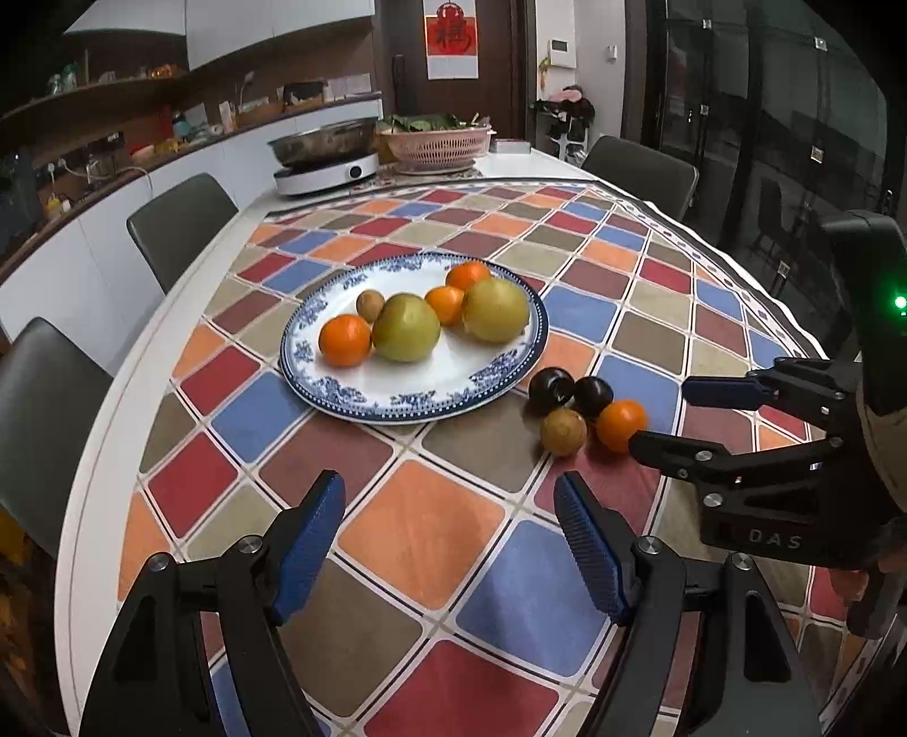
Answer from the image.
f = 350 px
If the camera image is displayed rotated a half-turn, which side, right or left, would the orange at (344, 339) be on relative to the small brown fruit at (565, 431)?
right
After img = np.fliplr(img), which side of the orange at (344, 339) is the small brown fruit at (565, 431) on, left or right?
left
